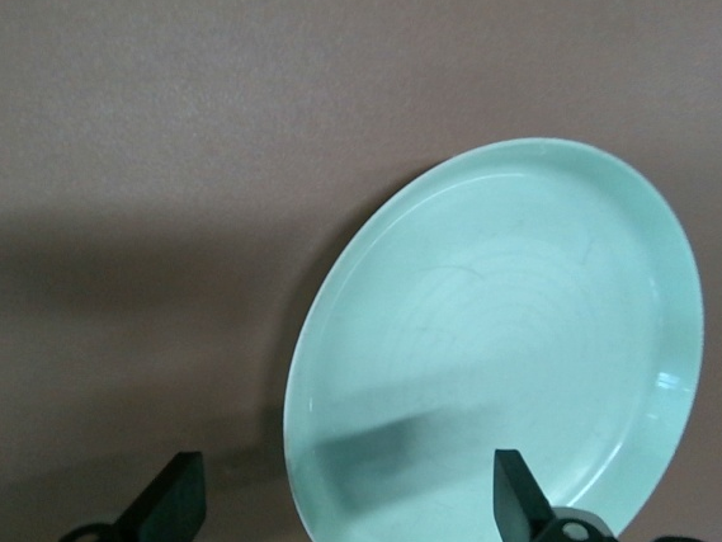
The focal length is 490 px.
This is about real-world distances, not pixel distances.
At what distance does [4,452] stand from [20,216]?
0.222 ft

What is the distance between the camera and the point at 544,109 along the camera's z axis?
0.185 m

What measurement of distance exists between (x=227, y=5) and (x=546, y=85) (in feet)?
0.379

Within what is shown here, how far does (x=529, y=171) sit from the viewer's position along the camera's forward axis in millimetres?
181

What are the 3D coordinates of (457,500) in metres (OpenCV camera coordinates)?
(0.039, 0.094, 0.198)

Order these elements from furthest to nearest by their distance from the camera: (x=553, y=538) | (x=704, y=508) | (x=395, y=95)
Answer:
(x=704, y=508)
(x=395, y=95)
(x=553, y=538)

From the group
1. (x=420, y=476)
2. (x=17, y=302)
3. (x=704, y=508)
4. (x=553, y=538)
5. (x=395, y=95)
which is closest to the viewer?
(x=553, y=538)

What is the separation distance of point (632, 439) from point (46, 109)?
0.258 meters

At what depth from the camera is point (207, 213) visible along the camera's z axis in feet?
0.495

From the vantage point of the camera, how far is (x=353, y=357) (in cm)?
17.3

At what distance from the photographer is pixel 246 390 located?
164mm

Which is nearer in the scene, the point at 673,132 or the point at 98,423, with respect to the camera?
the point at 98,423

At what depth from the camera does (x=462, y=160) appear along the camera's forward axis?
0.166m

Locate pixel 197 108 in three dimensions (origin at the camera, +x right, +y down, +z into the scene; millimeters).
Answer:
(-48, -47, 145)

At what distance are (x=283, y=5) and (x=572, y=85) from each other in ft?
0.368

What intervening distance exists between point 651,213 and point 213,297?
0.171 meters

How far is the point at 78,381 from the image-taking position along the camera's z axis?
14.6cm

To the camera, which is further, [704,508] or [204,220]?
[704,508]

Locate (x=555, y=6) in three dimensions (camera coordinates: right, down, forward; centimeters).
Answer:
(7.2, -9.8, 17.9)

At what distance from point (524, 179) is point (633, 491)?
152mm

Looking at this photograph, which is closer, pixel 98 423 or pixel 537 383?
pixel 98 423

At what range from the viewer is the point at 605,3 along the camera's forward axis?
186mm

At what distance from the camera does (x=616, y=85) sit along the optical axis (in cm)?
19.4
